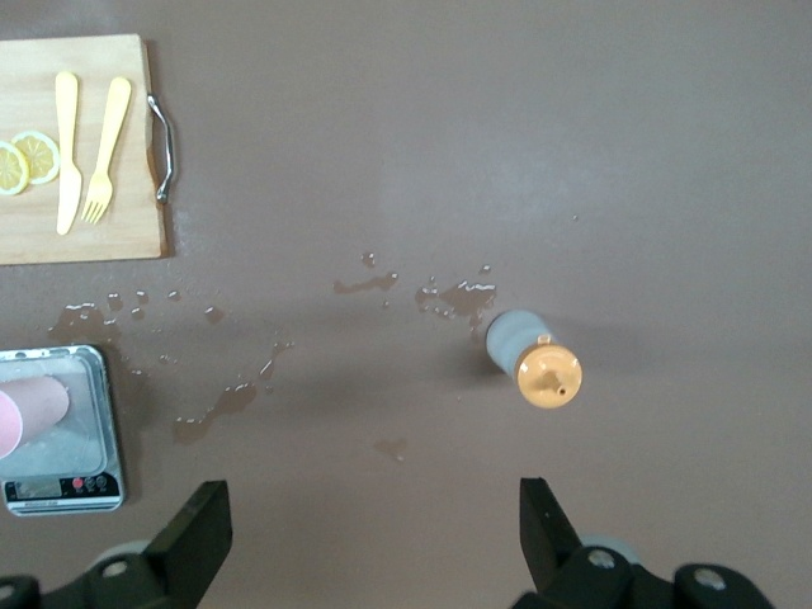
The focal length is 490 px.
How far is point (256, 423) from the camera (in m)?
0.59
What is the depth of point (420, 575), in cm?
60.7
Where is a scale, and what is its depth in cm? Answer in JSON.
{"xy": [64, 472], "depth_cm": 57.1}
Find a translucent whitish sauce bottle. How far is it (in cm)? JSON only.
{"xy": [546, 371], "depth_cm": 40.3}
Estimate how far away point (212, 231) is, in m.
0.56
